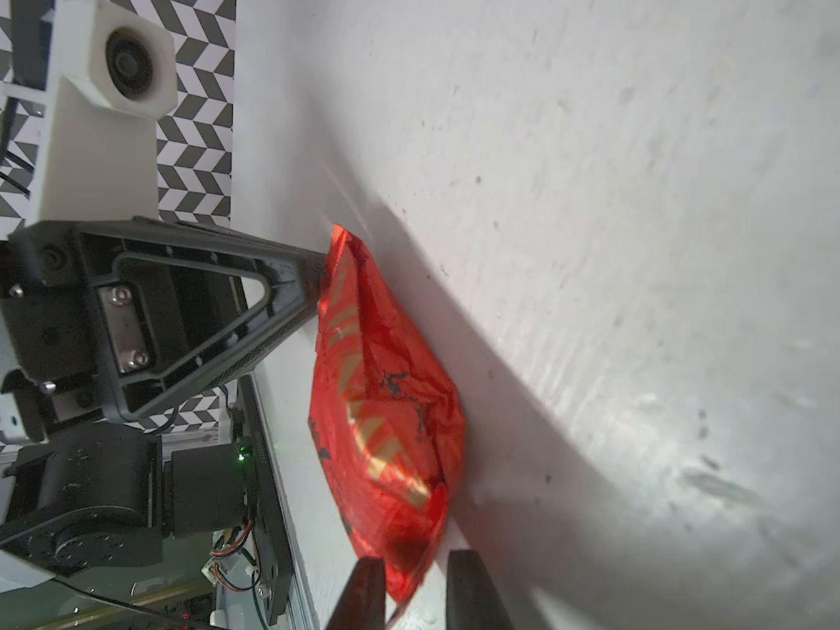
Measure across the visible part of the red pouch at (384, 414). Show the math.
Physical size ≈ 8.3 cm
Edges: (329, 252), (433, 556)
Size in the image = √((433 - 329)² + (556 - 252)²) = 321 px
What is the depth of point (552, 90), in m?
0.073
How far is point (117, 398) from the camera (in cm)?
14.9
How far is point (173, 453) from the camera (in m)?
0.314
